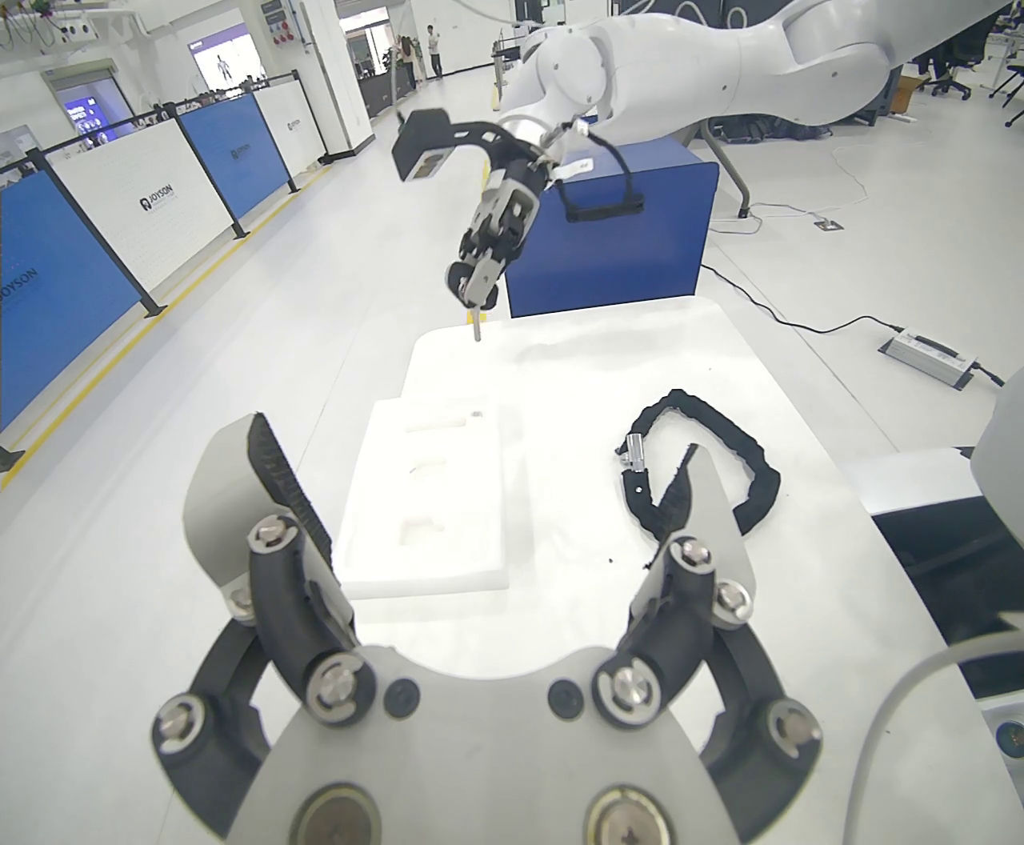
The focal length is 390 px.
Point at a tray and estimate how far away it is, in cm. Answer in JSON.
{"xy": [434, 568], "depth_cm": 41.6}
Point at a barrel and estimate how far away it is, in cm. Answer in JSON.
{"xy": [637, 450], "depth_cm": 47.6}
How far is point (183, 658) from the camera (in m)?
1.054
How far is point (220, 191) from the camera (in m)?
3.440
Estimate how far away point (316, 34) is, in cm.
440.4
